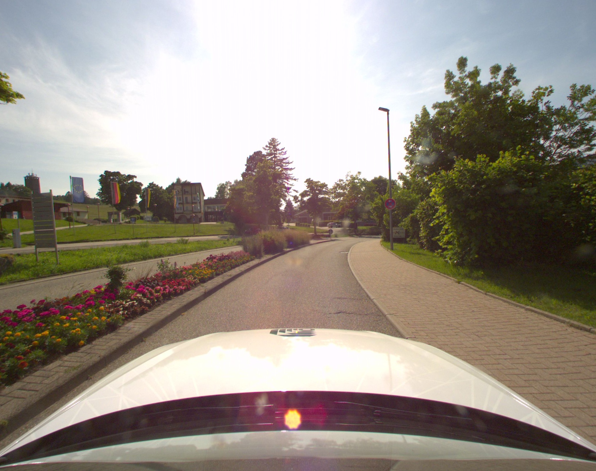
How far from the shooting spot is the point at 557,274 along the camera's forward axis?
6.34 meters

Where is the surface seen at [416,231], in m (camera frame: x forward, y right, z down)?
(15.31, 6.43, -0.25)

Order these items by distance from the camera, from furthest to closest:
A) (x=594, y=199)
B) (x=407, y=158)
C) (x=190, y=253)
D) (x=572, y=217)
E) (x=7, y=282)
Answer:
(x=190, y=253), (x=407, y=158), (x=7, y=282), (x=572, y=217), (x=594, y=199)

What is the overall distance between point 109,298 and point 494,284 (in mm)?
7281

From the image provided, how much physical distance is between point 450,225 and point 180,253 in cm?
1408

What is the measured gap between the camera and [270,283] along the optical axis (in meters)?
7.66

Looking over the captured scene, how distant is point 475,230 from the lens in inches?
288

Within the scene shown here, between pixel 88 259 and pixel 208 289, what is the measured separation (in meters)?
8.49

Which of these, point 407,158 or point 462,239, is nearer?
point 462,239

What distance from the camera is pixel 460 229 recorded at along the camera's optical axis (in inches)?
286

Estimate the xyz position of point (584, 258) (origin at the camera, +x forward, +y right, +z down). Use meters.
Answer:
(6.98, 6.96, 0.54)

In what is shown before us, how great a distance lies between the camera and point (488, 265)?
293 inches

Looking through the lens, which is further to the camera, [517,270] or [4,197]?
[4,197]

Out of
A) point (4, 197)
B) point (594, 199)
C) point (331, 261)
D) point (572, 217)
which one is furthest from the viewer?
point (4, 197)

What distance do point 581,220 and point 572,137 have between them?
21.3 ft

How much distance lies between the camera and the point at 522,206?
22.8 feet

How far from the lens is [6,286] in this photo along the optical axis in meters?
7.60

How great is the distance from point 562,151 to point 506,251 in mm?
6931

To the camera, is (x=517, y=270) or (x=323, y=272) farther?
(x=323, y=272)

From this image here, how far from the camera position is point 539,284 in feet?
18.7

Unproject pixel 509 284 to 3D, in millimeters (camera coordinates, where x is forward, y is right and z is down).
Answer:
(5800, 4277, 972)

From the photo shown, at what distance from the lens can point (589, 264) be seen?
6.87 meters

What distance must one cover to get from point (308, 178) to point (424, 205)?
34349 millimetres
